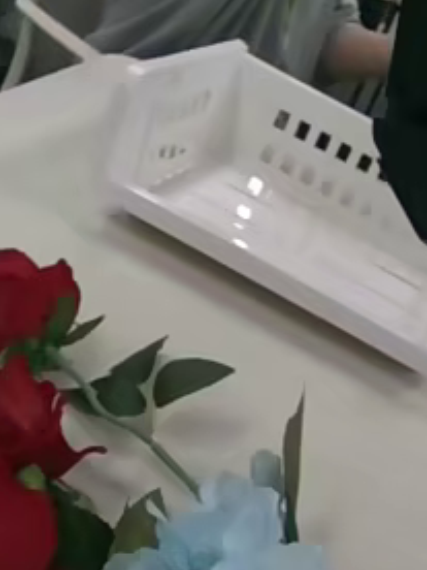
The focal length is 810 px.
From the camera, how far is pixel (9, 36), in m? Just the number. 2.382
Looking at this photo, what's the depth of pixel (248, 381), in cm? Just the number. 59.0
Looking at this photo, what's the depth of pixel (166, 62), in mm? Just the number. 747
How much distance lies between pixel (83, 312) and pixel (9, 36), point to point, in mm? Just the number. 1970
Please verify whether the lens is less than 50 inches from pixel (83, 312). yes
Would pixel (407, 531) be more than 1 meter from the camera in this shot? no
